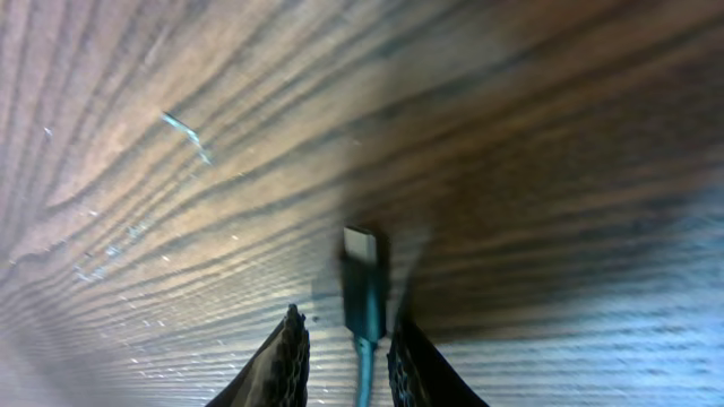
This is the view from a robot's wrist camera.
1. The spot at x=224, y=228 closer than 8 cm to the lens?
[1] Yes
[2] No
[2] No
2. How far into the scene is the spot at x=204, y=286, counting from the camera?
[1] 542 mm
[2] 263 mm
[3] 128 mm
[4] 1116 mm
[3] 128 mm
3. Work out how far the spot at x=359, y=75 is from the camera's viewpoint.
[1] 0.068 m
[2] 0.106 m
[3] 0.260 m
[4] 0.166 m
[1] 0.068 m
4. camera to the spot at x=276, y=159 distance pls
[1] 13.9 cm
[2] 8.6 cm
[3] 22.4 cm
[2] 8.6 cm
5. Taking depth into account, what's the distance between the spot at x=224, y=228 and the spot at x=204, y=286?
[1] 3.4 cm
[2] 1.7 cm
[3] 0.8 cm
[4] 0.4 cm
[1] 3.4 cm
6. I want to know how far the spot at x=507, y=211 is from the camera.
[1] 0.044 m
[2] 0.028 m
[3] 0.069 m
[3] 0.069 m
